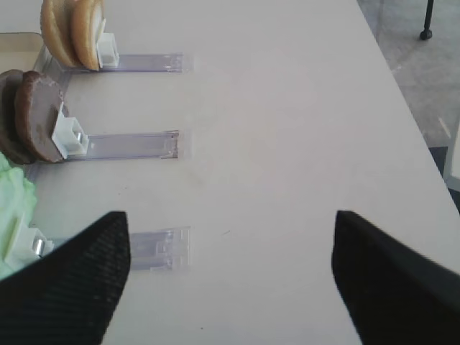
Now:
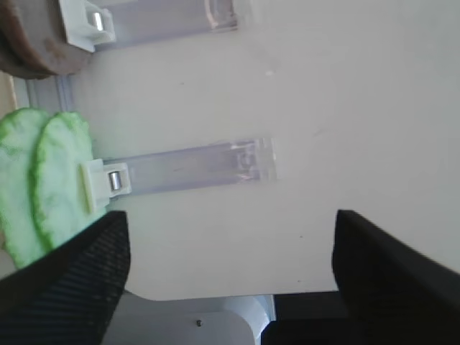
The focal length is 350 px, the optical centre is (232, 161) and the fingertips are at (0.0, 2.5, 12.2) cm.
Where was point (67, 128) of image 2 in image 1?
[22, 182]
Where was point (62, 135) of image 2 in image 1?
[16, 181]
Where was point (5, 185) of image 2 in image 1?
out of view
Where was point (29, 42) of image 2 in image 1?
[29, 117]
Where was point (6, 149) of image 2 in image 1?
out of view
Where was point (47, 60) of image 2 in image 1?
[34, 135]
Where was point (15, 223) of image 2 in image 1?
out of view
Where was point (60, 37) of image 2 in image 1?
[47, 132]
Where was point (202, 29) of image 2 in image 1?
[153, 155]
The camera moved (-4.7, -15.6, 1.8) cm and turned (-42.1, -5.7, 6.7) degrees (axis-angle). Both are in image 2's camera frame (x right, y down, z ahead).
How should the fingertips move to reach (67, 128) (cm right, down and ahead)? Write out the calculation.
Match in image 1: (22, 182)
Lens distortion: small
Without the rotation = (22, 182) rotated by (42.1, 5.7, -6.7) degrees = (13, -79)
Disparity in y = -79 − 128 = -207 px
Pixels from centre = -79 − 161 = -240 px
Depth = (focal length × move down − pixels from centre × move ahead) / disparity = (350 × (-15.6) − (-240) × 1.8) / (-207) = (-5460 − (-432)) / (-207) = -5028 / (-207) = 24.3 cm
Right of the camera ≈ -11.3 cm
Down from the camera ≈ -2.3 cm
Offset = (right, down, depth) − fingertips = (-11.3, -2.3, 24.3) − (0.0, 2.5, 12.2) = (-11.3, -4.8, 12.1) cm
Would closing now pinch that exact spot? no
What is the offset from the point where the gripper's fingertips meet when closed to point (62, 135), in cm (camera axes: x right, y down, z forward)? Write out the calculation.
Match in image 1: (16, 181)
Lens distortion: small
Without the rotation = (16, 181) rotated by (42.1, 5.7, -6.7) degrees = (6, -79)
Disparity in y = -79 − 135 = -214 px
Pixels from centre = -79 − 161 = -240 px
Depth = (focal length × move down − pixels from centre × move ahead) / disparity = (350 × (-15.6) − (-240) × 1.8) / (-214) = (-5460 − (-432)) / (-214) = -5028 / (-214) = 23.5 cm
Right of the camera = (x − centre x) × depth / focal length = (62 − 232) × 23.5 / 350 = -11.4 cm
Down from the camera = (y − centre y) × depth / focal length = (135 − 161) × 23.5 / 350 = -1.7 cm
Offset = (right, down, depth) − fingertips = (-11.4, -1.7, 23.5) − (0.0, 2.5, 12.2) = (-11.4, -4.2, 11.3) cm
Would closing now pinch that exact spot? no
